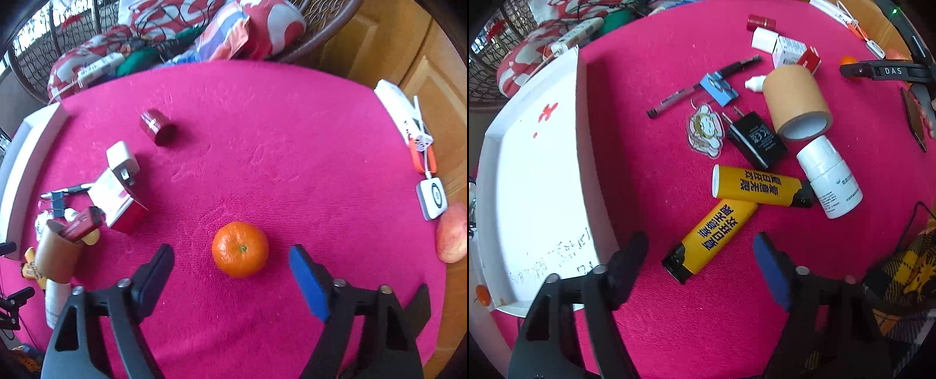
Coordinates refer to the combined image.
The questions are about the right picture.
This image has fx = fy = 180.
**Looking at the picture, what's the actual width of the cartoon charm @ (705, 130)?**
0.030 m.

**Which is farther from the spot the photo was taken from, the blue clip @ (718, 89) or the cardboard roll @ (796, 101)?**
The blue clip.

